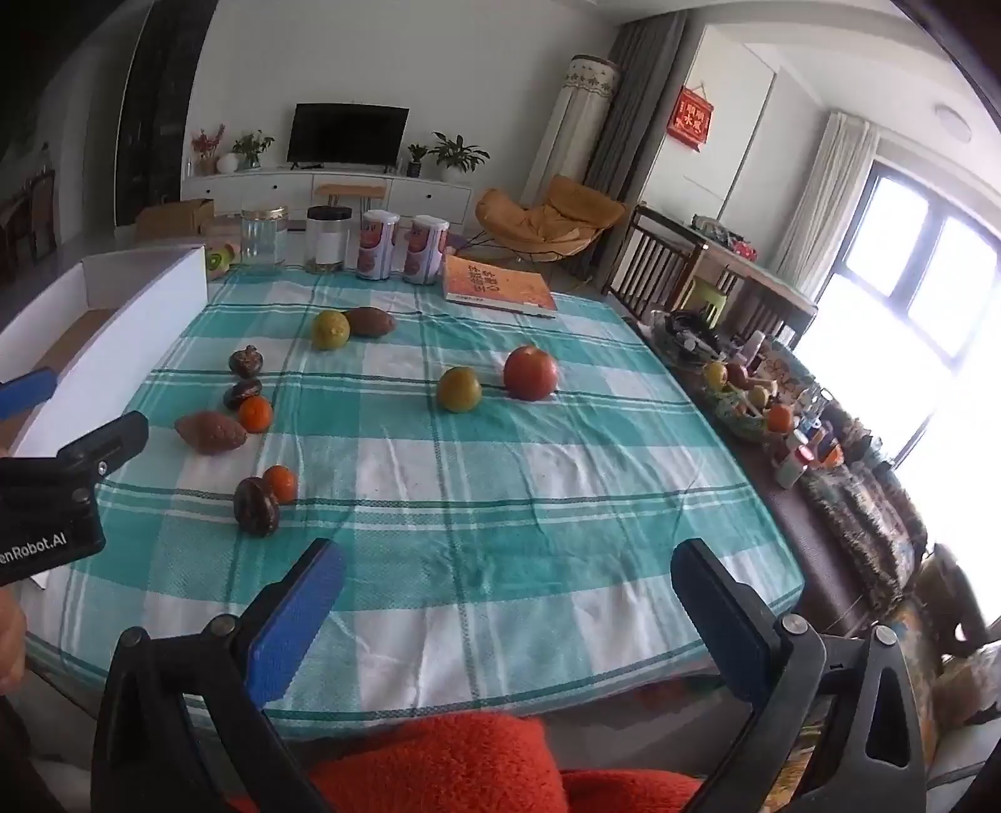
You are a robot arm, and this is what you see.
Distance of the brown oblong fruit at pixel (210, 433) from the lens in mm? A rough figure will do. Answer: 267
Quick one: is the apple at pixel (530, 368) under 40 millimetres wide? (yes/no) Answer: no
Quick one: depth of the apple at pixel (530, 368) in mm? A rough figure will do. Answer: 451
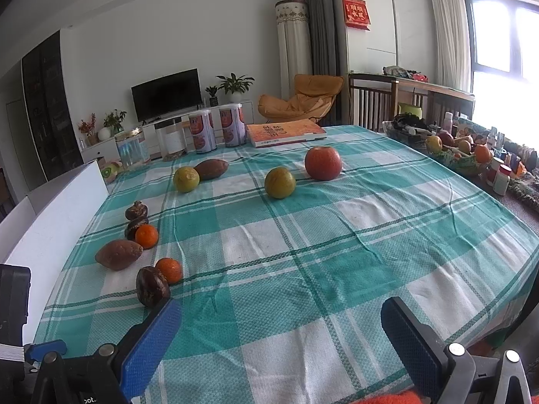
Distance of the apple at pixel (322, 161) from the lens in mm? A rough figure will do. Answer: 391
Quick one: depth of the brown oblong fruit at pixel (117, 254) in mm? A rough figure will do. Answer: 250
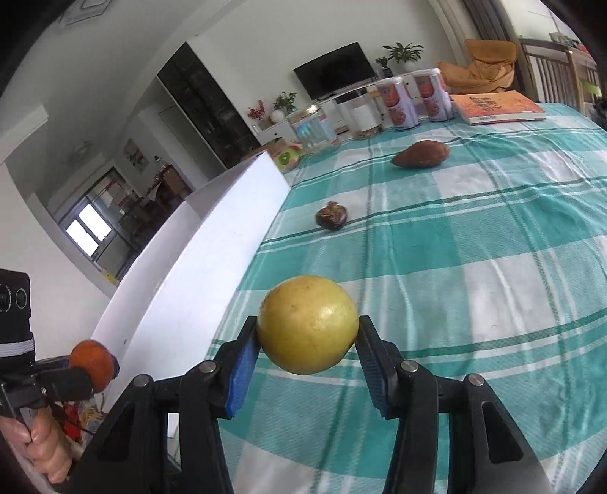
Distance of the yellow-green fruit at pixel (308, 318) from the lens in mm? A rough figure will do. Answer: 89
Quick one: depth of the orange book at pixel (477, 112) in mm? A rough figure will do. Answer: 295
